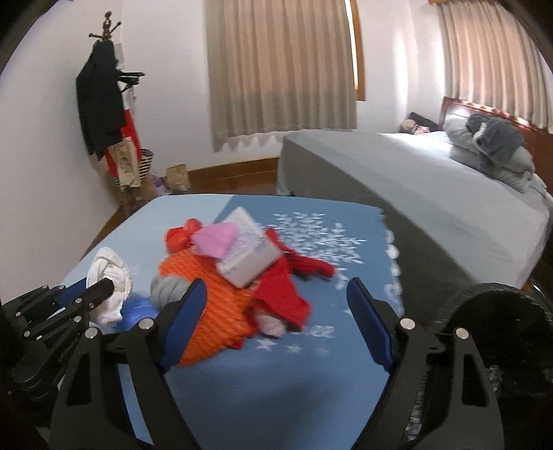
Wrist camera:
Quick one: depth of the white box @ (247, 254), in millimetres? A rough figure will do. Tell me briefly.
About 196 mm.

Which lies at a shorter distance from the camera: the spot at pixel (302, 280) or the spot at pixel (398, 103)? Tell me briefly.
The nearer one is the spot at pixel (302, 280).

Would you say the spot at pixel (240, 219) is behind the spot at pixel (404, 165), depth-wise, from the camera's view?
no

Camera-to-spot at pixel (222, 60) range, in millimetres? A rough figure will do. Tell me briefly.
It's about 1435 mm away.

what is distance of the spot at pixel (261, 207) to the camera
(in millimetres) A rough figure will do. Tell me briefly.
Its depth is about 436 mm.

Guess how far the spot at pixel (247, 248) is from the lens. (in millimetres) A rough figure will do. Tell me briefly.
Close to 199 mm.

Can you measure the white box @ (247, 254) to the spot at pixel (247, 248), in millimetres? A rough figure will do. Tell me briefly.
Around 6 mm.

How distant is the spot at pixel (302, 280) from the spot at pixel (398, 103), in millimetres? A rough figure will do. Tell me briefly.
Approximately 2892 mm.

